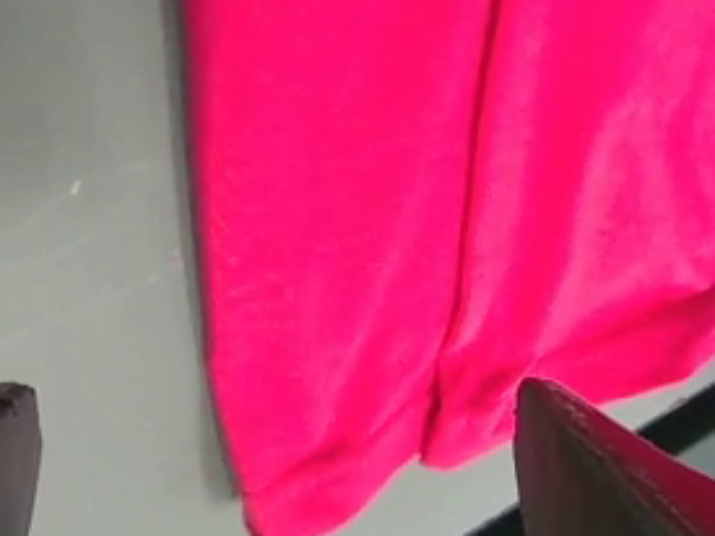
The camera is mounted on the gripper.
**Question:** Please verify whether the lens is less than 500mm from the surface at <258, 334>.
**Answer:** yes

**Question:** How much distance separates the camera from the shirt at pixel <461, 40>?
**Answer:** Looks like 210mm.

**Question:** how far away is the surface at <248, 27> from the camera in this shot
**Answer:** Roughly 178mm from the viewpoint.

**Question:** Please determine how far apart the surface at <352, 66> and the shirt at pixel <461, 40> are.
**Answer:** I get 27mm.

